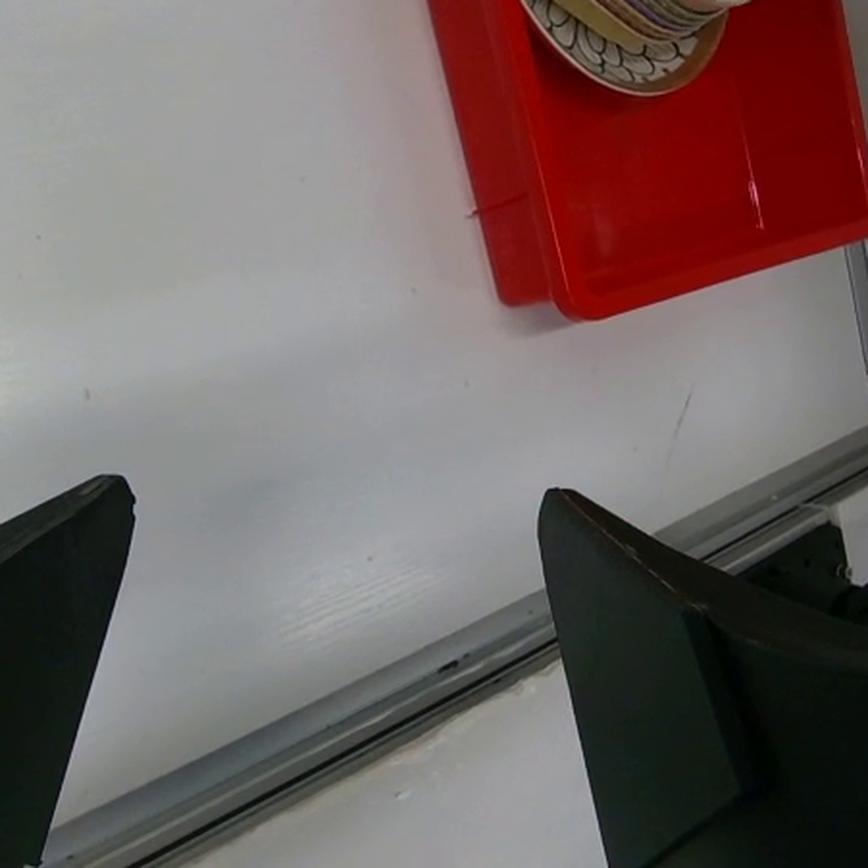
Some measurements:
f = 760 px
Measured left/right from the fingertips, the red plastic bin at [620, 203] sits 173mm right.
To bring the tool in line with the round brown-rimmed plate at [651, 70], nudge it right.
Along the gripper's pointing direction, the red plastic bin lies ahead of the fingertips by 339mm.
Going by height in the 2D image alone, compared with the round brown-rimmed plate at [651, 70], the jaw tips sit lower.
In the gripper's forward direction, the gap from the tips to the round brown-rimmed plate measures 379mm.
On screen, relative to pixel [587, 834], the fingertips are higher.
